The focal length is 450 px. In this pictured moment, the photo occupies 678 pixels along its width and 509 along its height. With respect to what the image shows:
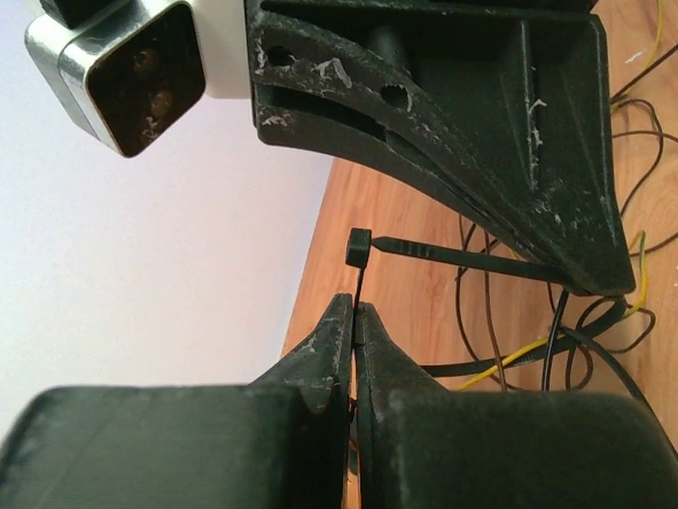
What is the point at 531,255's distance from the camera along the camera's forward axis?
4.97 inches

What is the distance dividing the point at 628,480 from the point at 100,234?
0.668m

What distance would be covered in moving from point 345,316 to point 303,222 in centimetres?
65.3

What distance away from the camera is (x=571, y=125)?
0.129 meters

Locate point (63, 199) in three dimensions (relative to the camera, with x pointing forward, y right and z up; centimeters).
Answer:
(59.6, -36.2, 7.2)

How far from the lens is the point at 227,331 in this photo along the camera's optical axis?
0.646 meters

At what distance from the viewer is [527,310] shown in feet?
0.935

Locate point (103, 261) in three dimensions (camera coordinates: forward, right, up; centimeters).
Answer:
(59.5, -30.9, -0.9)

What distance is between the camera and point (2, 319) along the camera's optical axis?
20.61 inches

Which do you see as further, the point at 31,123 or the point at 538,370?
the point at 31,123

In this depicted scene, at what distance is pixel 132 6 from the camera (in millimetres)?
127

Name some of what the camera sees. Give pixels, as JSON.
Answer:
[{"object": "zip tie", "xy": [439, 253]}]

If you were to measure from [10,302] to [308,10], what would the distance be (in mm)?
574

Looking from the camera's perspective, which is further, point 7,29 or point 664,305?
point 7,29

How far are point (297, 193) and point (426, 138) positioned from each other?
2.197ft

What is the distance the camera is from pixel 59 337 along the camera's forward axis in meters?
0.544

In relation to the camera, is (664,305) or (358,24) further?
(664,305)

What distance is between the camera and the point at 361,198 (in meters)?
0.623
